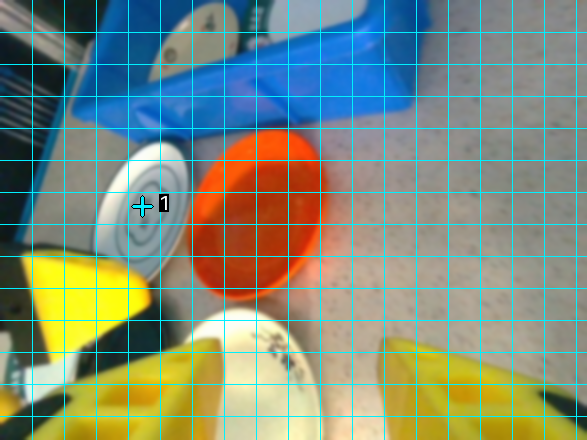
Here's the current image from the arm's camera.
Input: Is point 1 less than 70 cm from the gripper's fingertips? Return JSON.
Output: {"estimate": true}
